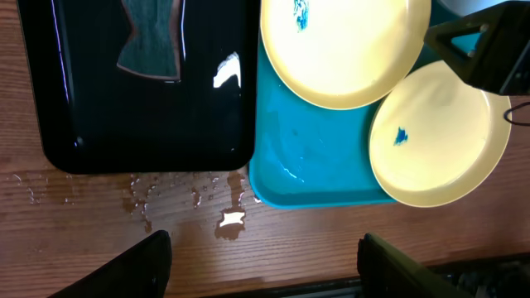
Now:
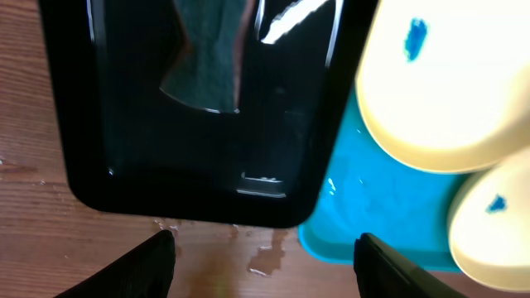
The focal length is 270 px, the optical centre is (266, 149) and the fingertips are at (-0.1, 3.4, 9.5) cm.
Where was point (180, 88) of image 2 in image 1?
[133, 61]
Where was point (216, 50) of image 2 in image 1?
[156, 28]
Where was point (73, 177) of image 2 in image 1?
[47, 145]
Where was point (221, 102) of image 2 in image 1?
[166, 68]
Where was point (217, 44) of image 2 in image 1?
[156, 24]
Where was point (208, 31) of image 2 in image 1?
[148, 14]
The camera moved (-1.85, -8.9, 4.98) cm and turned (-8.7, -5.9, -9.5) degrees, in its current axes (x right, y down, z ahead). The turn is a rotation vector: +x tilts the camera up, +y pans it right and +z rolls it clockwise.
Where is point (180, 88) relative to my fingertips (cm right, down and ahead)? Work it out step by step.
In image 1: (133, 61)
Lens distortion: small
Without the rotation = (133, 61) rotated by (8.7, 5.9, 9.5) degrees = (178, -2)
Shift in y = -2 - 88 = -90 px
Pixels from centre = -2 - 149 = -151 px
Depth = (focal length * move down - pixels from centre * move ahead) / shift = (270 * (-8.9) - (-151) * 4.98) / (-90) = (-2403 - (-751.98)) / (-90) = -1651.02 / (-90) = 18.3 cm
Right of the camera = (x - centre x) * depth / focal length = (180 - 266) * 18.3 / 270 = -5.8 cm
Down from the camera = (y - centre y) * depth / focal length = (88 - 149) * 18.3 / 270 = -4.1 cm
From the fingertips = (right, down, depth) - fingertips = (-5.8, -4.1, 18.3) - (-0.1, 3.4, 9.5) = (-5.7, -7.5, 8.8) cm
Between the fingers? no
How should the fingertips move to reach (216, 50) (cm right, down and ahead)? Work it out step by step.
In image 1: (156, 28)
Lens distortion: small
Without the rotation = (156, 28) rotated by (8.7, 5.9, 9.5) degrees = (205, -36)
Shift in y = -36 - 50 = -86 px
Pixels from centre = -36 - 149 = -185 px
Depth = (focal length * move down - pixels from centre * move ahead) / shift = (270 * (-8.9) - (-185) * 4.98) / (-86) = (-2403 - (-921.3)) / (-86) = -1481.7 / (-86) = 17.2 cm
Right of the camera = (x - centre x) * depth / focal length = (216 - 266) * 17.2 / 270 = -3.2 cm
Down from the camera = (y - centre y) * depth / focal length = (50 - 149) * 17.2 / 270 = -6.3 cm
From the fingertips = (right, down, depth) - fingertips = (-3.2, -6.3, 17.2) - (-0.1, 3.4, 9.5) = (-3.1, -9.7, 7.7) cm
Between the fingers? no
